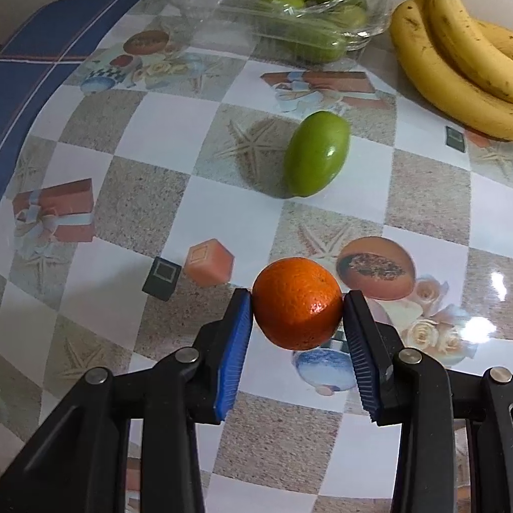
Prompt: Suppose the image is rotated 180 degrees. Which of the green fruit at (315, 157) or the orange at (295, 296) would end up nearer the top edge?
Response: The orange

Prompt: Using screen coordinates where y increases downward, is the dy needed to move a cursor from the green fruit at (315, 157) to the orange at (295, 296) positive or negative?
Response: Positive

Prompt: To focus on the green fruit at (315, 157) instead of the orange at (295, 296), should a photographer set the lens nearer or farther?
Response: Farther

